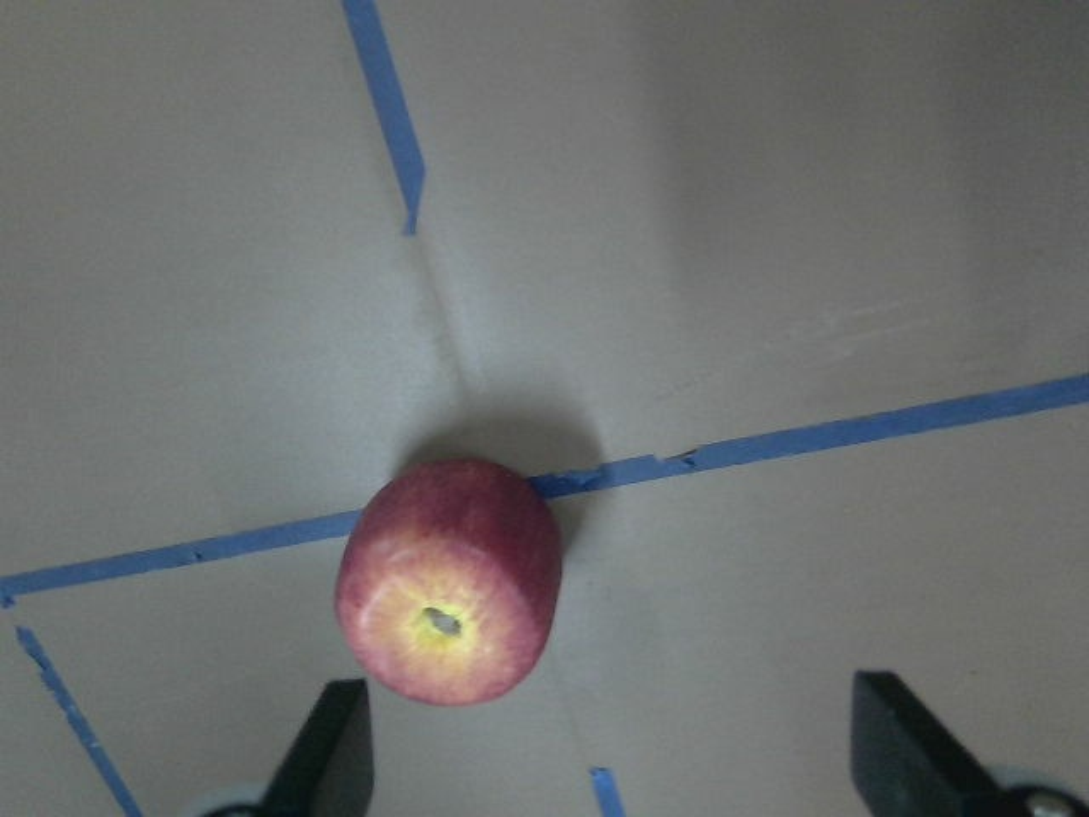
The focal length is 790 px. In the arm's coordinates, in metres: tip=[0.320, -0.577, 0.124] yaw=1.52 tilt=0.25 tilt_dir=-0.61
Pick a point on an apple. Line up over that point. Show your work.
Apple: pixel (448, 579)
Going straight down, the gripper lands at: (629, 457)
Gap right in the image ≈ -0.051 m
Gap up in the image ≈ -0.017 m
Image right, in the arm's axes = (cos(yaw), sin(yaw)) = (cos(1.52), sin(1.52)) = (0.051, 0.999)
Image up, in the arm's axes = (-sin(yaw), cos(yaw)) = (-0.999, 0.051)
Move = gap right × image right + gap up × image up = -0.051 × (0.051, 0.999) + (-0.017) × (-0.999, 0.051) = (0.014, -0.052) m
New position = tip + move = (0.320, -0.577) + (0.014, -0.052) = (0.334, -0.629) m
Distance to move = √(0.014² + (-0.052)²) = 0.054 m
Lined up already (within 0.02 m)? 0.054 ≥ 0.02, so no
